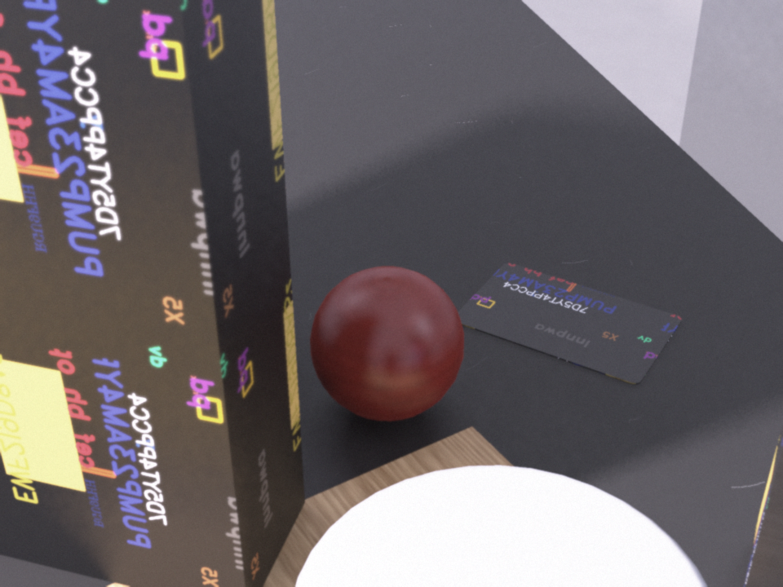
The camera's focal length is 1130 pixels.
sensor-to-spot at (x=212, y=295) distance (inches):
11
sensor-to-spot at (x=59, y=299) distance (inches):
12
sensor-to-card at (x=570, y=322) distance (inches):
19
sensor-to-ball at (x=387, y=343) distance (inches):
16
